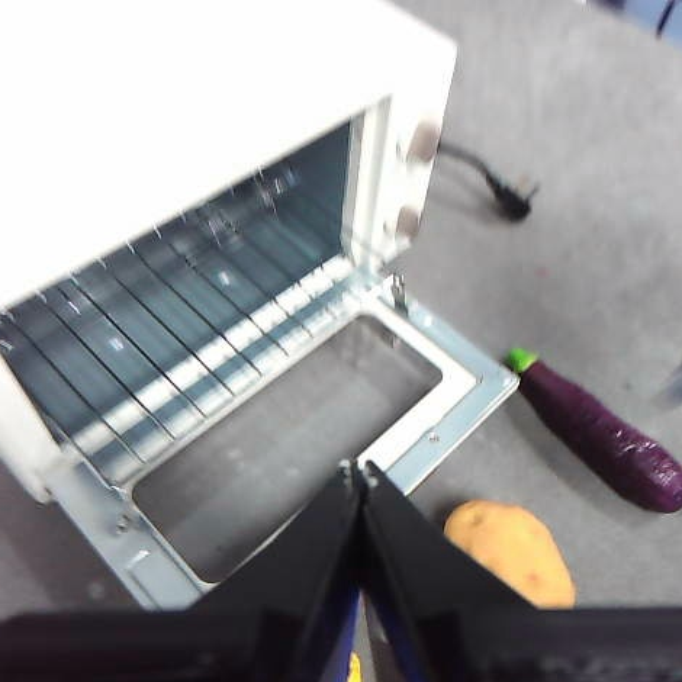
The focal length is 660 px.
Figure out whether the potato at (504, 537) lies left or right of the hand.
[1] right [2] left
Answer: 1
What up/down adjustment of the end effector, in its own frame, centers it on the potato at (504, 537)?
[1] 18.2 centimetres down [2] 18.2 centimetres up
Answer: 1
What's the z-distance of the eggplant at (633, 465) from the camera?
[1] 32.5 centimetres [2] 47.2 centimetres
Answer: 2
Given the gripper's current pointing direction, how far ahead of the fingertips is the potato at (504, 537)?
[1] 14.9 centimetres [2] 37.8 centimetres [3] 60.1 centimetres [4] 23.7 centimetres
Answer: 4
how much do we shift the wrist sideways to center the fingers on the eggplant at (633, 465)
[1] 19.4 centimetres to the left [2] 19.4 centimetres to the right
Answer: 2
